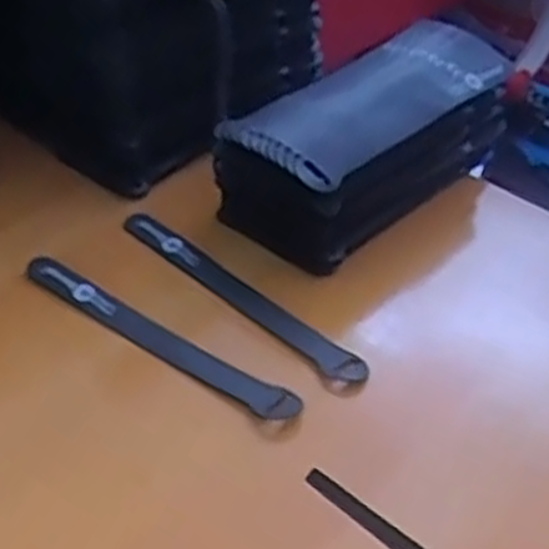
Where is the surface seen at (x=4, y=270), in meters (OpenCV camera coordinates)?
(-0.174, -0.003, 0.600)

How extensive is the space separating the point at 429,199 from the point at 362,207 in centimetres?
8.8

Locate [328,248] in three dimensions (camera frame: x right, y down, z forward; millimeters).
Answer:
(33, -16, 576)

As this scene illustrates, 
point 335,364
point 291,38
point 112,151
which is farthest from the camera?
point 291,38

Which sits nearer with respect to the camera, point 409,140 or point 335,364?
point 335,364

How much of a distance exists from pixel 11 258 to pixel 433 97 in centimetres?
29.4

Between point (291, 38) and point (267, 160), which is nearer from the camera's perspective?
point (267, 160)

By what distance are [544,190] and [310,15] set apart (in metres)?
0.247

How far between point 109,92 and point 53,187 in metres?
0.082

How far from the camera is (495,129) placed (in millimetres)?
707

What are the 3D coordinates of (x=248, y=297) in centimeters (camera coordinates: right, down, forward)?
(-1.6, 1.4, 56.9)

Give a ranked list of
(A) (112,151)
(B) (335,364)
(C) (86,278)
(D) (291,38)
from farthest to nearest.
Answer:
(D) (291,38), (A) (112,151), (C) (86,278), (B) (335,364)

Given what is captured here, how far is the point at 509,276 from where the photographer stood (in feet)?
2.002

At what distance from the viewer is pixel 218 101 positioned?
0.660m

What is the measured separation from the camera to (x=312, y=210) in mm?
555

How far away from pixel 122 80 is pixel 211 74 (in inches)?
2.65

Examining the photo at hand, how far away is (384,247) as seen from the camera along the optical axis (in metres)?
0.641

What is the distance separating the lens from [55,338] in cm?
55.6

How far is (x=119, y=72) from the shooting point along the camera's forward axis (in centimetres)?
61.4

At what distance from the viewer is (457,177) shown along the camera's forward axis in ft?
2.227

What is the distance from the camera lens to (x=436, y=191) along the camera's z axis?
2.191 feet

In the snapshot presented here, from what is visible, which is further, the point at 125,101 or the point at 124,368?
the point at 125,101

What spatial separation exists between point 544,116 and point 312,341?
0.497m
